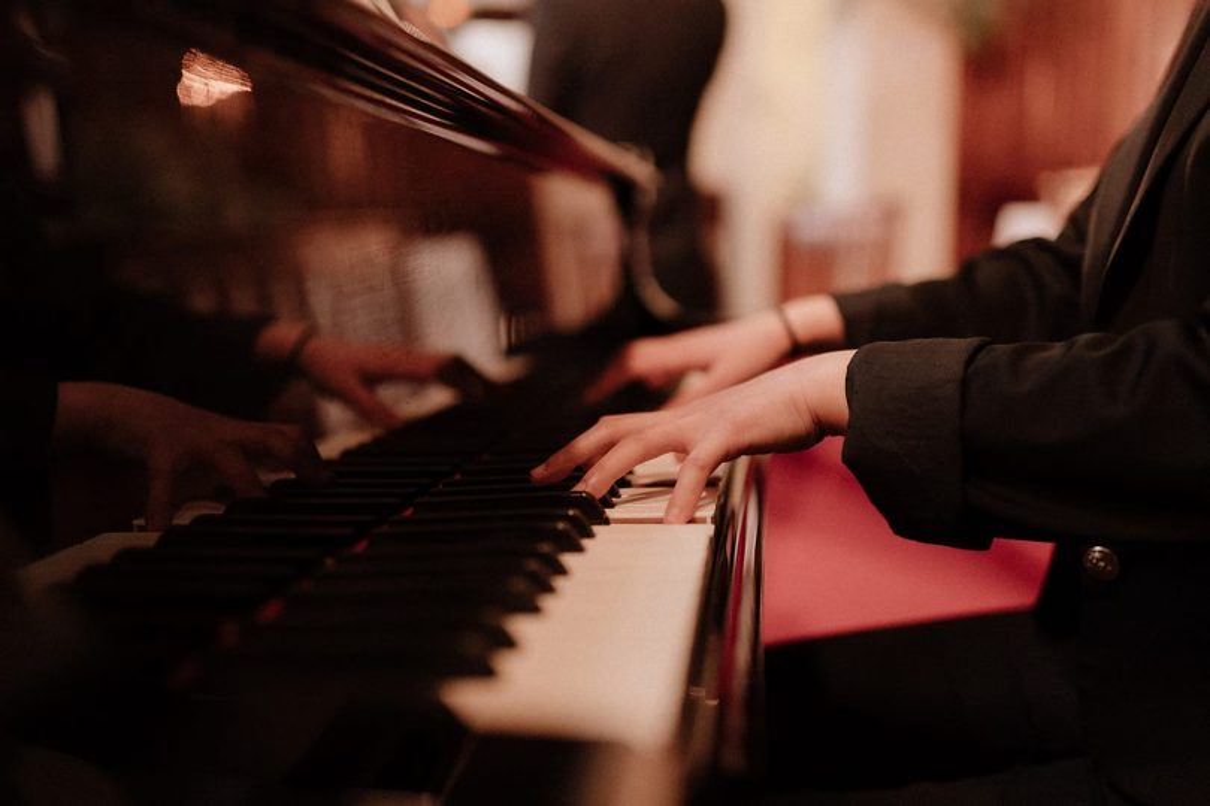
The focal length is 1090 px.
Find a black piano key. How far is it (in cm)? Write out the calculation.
Location: (374, 648)
Edges: (242, 642), (496, 648)
Apparent size = sqrt((496 - 242)^2 + (648 - 642)^2) = 254 px
Real size: about 9.7 cm
Depth = focal length * real size / apparent size = 1090 * 9.7 / 254 = 41.6 cm
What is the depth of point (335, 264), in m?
0.581
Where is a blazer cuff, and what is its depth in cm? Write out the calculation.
Location: (911, 435)
Edges: (900, 342), (926, 542)
Apparent size = sqrt((926 - 900)^2 + (542 - 342)^2) = 202 px
Real size: about 9.5 cm
Depth = focal length * real size / apparent size = 1090 * 9.5 / 202 = 51.3 cm
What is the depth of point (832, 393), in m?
0.537
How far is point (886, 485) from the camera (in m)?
0.520
